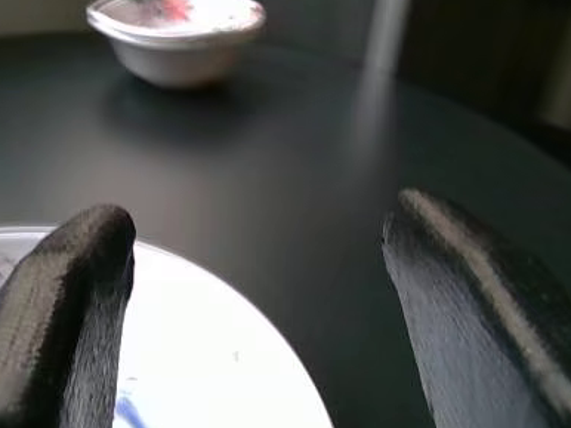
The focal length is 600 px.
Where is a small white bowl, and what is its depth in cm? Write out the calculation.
Position in the image: (181, 37)
Endpoints: (94, 27), (242, 46)
Size in the image = sqrt((242 - 94)^2 + (46 - 27)^2) = 149 px
Physical size: about 11.1 cm
Distance from the camera = focal length * physical size / size in the image = 600 * 11.1 / 149 = 44.7 cm
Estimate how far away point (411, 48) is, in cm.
55.6
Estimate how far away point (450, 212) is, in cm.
8.8
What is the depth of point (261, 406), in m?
0.175
